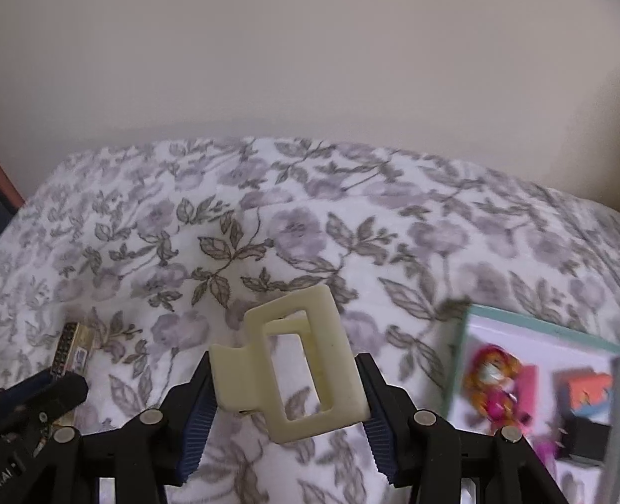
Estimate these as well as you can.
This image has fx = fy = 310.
Operator: Check: point (101, 92) nearer than 400 millimeters to camera? Answer yes or no.
Robot: No.
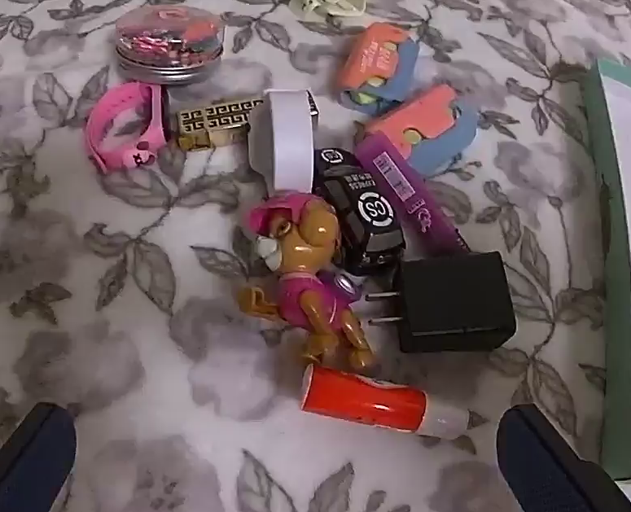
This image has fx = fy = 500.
Operator: Check: point (479, 321) nearer than 90 millimeters to camera? Answer yes or no.
Robot: No.
